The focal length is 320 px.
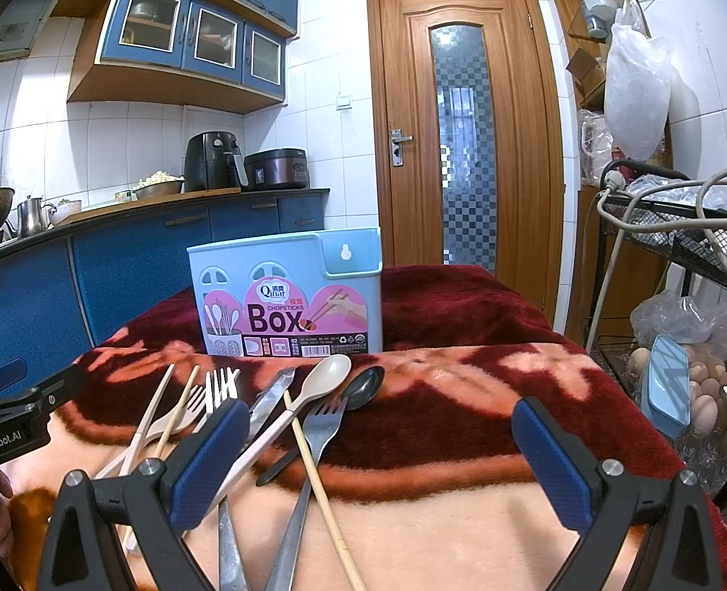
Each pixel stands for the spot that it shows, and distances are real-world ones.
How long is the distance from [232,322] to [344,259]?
12.9cm

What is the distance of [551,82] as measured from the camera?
1.008 metres

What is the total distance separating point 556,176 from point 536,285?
1.705 feet

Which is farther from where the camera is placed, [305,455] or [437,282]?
[437,282]

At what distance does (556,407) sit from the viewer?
0.174m

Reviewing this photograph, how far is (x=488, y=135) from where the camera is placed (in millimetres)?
1223

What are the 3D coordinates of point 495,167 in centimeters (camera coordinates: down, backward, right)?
(-58.0, -125.9, 58.3)

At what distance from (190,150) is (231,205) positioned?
1.365ft

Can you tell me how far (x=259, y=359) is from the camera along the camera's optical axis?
27.6 cm

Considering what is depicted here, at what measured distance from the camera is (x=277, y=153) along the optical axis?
1.324 meters

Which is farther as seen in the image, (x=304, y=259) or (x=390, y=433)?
(x=304, y=259)

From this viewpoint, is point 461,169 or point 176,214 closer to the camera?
point 176,214

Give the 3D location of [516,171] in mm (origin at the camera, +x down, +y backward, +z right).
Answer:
(-559, -1219, 670)

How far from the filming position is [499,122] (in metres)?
1.175

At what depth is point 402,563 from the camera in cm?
9.3

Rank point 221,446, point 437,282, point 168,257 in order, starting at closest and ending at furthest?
point 221,446 < point 437,282 < point 168,257

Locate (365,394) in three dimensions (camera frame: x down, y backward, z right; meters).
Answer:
(0.066, -0.204, 0.001)

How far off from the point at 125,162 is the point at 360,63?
3.881 ft

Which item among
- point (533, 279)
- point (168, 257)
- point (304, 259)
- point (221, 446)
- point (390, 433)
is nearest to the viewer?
point (221, 446)

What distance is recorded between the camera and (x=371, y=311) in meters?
0.280

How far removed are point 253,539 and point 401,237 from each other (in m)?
1.471

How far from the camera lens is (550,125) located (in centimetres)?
108.5

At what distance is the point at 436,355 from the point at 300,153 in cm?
139.8
